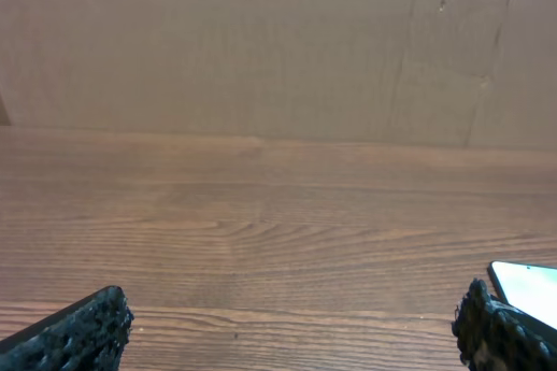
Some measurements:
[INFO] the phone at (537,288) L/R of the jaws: Right.
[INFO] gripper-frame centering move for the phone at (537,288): 0.224 m right, 0.161 m down.
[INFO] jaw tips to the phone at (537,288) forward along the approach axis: 0.178 m.
